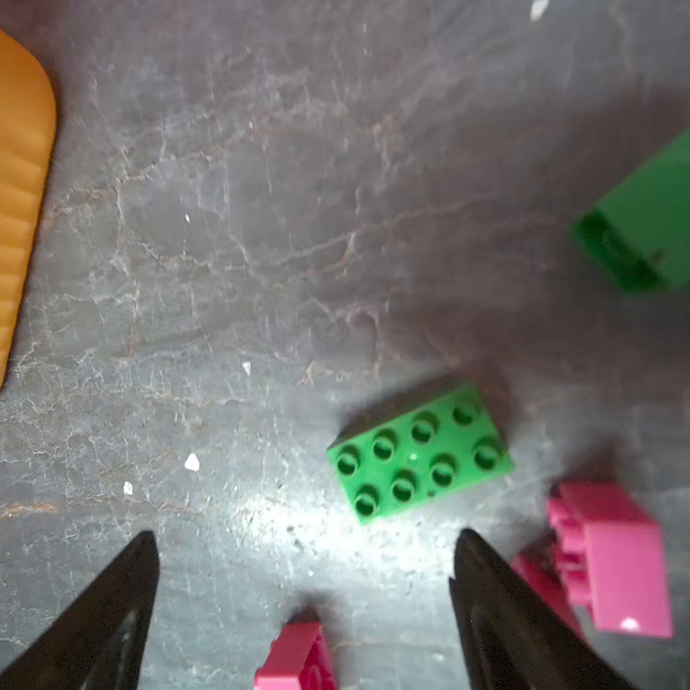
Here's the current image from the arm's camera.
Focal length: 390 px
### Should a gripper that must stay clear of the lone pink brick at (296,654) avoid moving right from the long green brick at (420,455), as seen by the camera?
no

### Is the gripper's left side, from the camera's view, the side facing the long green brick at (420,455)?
no

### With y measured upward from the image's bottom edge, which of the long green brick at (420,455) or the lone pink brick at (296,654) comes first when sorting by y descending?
the long green brick

